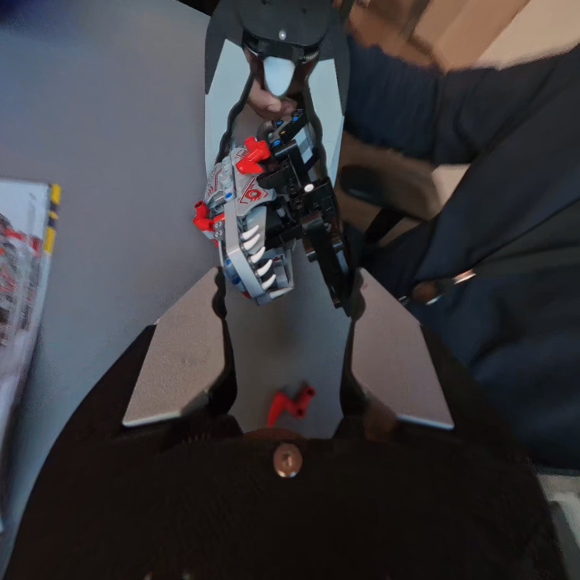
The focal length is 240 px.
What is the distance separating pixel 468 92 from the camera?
32.4 centimetres

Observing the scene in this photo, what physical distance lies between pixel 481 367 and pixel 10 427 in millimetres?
367

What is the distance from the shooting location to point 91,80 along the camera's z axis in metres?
0.222

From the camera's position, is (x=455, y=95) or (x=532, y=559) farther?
(x=455, y=95)

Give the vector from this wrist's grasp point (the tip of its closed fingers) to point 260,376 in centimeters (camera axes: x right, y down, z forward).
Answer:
(-2.1, 7.7, 2.1)

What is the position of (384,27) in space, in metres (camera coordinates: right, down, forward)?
(1.532, -4.265, 3.961)

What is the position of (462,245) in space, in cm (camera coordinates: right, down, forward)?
(21.1, -5.5, 29.7)

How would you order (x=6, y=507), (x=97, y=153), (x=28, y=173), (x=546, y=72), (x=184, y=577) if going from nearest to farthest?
(x=184, y=577), (x=6, y=507), (x=28, y=173), (x=97, y=153), (x=546, y=72)

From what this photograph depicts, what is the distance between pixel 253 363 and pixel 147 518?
0.133m

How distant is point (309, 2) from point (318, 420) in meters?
0.309

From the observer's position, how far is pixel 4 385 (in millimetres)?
110

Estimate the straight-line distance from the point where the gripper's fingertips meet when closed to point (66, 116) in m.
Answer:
0.222

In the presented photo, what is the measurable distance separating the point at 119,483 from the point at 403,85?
45.8 centimetres

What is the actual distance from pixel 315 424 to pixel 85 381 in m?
0.144

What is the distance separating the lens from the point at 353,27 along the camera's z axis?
342.1 centimetres

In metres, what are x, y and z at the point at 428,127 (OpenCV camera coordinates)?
(0.203, -0.238, 0.357)

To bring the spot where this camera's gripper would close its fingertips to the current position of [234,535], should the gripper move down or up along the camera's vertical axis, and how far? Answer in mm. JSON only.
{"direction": "down", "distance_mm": 56}

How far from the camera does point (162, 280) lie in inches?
6.77

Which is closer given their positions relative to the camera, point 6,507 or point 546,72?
point 6,507

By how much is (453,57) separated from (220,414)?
5643mm

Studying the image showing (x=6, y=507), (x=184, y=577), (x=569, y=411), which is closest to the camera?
(x=184, y=577)

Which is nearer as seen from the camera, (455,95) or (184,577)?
(184,577)

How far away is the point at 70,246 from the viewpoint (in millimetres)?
156

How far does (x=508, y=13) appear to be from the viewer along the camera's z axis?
3.164m

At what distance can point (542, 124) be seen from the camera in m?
0.256

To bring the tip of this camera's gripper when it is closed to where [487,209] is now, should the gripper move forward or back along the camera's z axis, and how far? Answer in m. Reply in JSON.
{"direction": "forward", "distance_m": 0.131}

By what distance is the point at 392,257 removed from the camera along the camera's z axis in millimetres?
372
